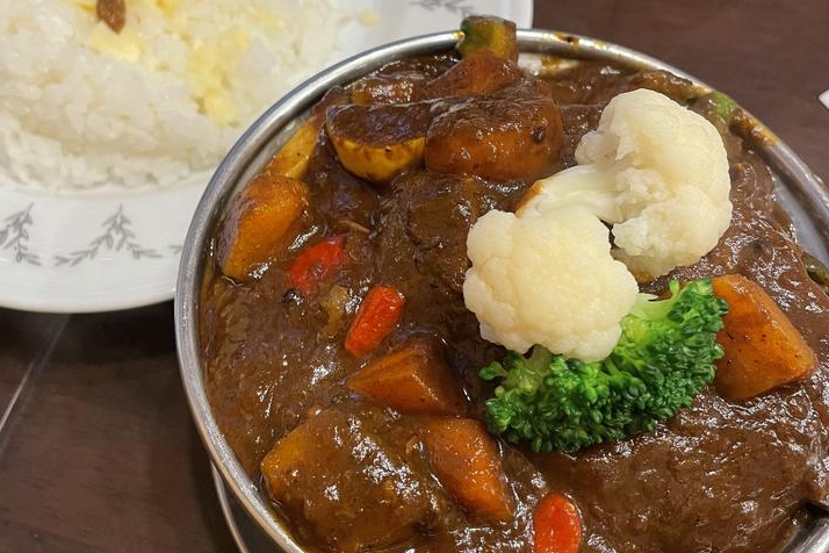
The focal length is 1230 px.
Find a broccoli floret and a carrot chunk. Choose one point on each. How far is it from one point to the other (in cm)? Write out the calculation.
Broccoli floret: pixel (612, 382), depth ≈ 24.7 cm
Carrot chunk: pixel (756, 343), depth ≈ 26.1 cm
Gap in the image plane ≈ 3.4 cm
Depth gap = 26.1 - 24.7 = 1.4 cm
Straight-line distance = sqrt(gap in the image plane^2 + depth gap^2) = sqrt(3.4^2 + 1.4^2) = 3.7 cm
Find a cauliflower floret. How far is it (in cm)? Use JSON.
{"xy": [648, 180], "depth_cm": 26.0}
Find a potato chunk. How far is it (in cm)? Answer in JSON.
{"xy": [348, 483], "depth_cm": 25.5}
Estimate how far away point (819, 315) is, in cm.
28.1
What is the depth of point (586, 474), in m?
0.260
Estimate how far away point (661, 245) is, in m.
0.259
